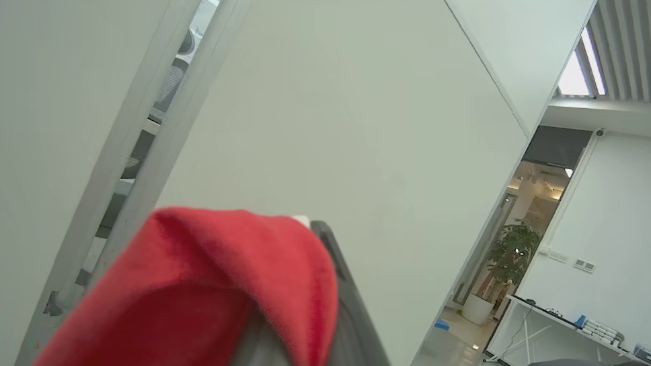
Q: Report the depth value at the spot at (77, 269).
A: 40.8 centimetres.
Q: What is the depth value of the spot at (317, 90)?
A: 56.0 centimetres.
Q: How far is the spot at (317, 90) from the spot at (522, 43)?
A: 65.6 centimetres.
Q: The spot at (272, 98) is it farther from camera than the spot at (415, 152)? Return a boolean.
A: False
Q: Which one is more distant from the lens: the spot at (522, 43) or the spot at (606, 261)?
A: The spot at (606, 261).
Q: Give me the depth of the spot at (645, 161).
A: 340.4 centimetres.
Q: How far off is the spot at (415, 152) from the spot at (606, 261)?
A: 364.2 centimetres.
